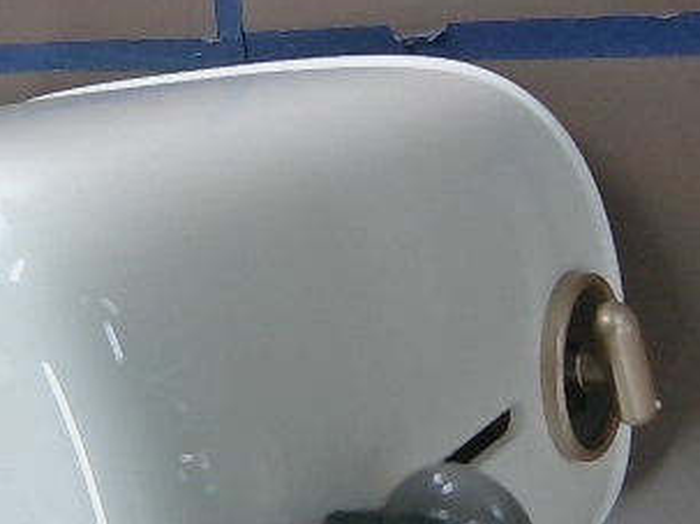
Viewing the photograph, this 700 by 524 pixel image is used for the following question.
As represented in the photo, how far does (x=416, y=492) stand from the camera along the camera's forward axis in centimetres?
16.6

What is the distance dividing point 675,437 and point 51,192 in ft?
0.58

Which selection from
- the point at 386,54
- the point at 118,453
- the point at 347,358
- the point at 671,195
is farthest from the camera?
the point at 386,54

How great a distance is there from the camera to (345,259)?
0.584 ft

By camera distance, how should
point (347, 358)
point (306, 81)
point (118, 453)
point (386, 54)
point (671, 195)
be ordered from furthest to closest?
1. point (386, 54)
2. point (671, 195)
3. point (306, 81)
4. point (347, 358)
5. point (118, 453)

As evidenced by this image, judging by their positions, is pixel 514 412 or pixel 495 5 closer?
pixel 514 412

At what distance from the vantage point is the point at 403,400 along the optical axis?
0.18 m

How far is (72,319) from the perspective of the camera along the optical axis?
0.14 m

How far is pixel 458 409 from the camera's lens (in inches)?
7.56

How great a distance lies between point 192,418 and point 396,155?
7.3cm

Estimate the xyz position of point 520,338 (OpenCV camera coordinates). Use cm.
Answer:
(3.3, 1.5, 21.2)

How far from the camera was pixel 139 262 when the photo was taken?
0.15m

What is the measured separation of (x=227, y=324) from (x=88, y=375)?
0.074 feet

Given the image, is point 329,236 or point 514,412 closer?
point 329,236

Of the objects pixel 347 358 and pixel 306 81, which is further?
pixel 306 81

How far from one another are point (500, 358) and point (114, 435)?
0.282ft

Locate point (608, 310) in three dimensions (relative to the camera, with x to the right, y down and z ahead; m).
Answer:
(0.054, 0.010, 0.226)

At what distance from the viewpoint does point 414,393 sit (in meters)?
0.18

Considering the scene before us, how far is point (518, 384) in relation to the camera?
0.688 feet

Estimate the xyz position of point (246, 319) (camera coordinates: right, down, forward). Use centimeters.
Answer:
(-1.5, 0.9, 15.9)

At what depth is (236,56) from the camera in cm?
31.1

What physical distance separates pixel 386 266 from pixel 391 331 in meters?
0.01
